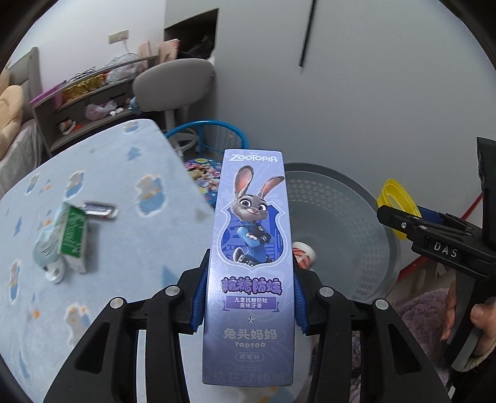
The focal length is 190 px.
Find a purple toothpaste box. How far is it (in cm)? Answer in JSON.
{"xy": [248, 330], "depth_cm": 7.5}
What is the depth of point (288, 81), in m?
0.443
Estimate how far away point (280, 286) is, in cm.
8.7
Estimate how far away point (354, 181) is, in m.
0.305
